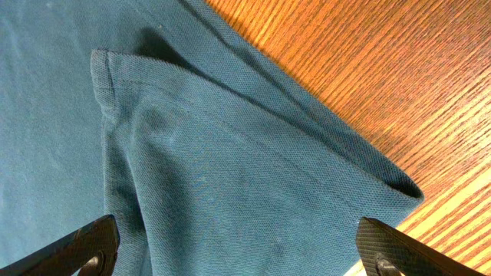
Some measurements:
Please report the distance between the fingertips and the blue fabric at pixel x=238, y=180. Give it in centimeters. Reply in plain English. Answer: 5.9 centimetres in a straight line.
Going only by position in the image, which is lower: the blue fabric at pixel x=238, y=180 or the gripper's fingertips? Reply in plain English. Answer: In the image, the gripper's fingertips appear lower than the blue fabric at pixel x=238, y=180.
